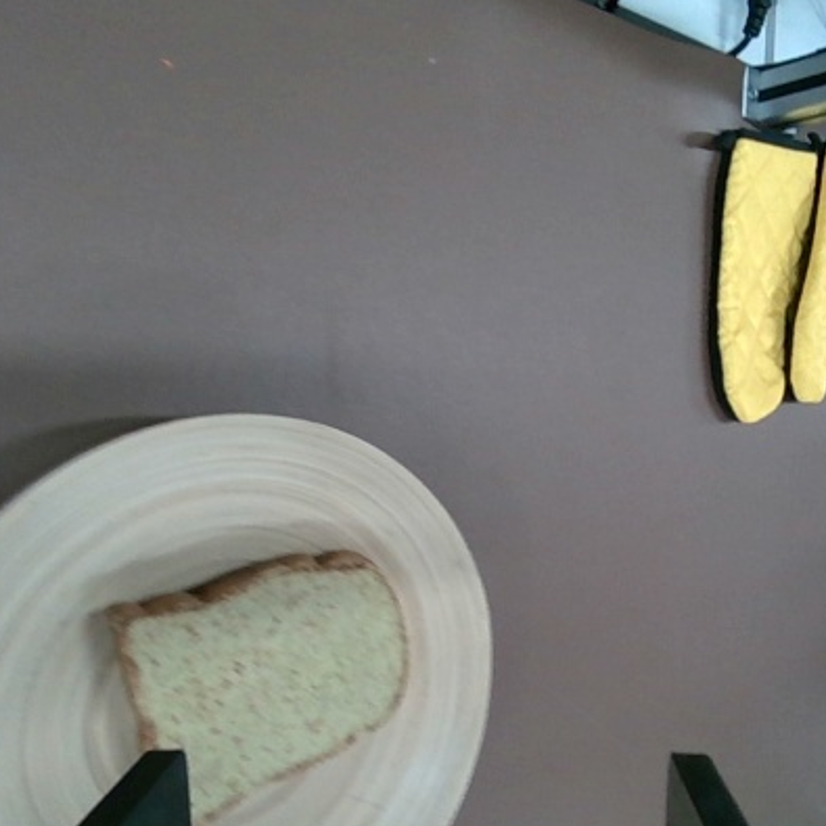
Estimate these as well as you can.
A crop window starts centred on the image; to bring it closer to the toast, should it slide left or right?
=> left
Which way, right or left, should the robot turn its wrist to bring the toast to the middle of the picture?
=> left
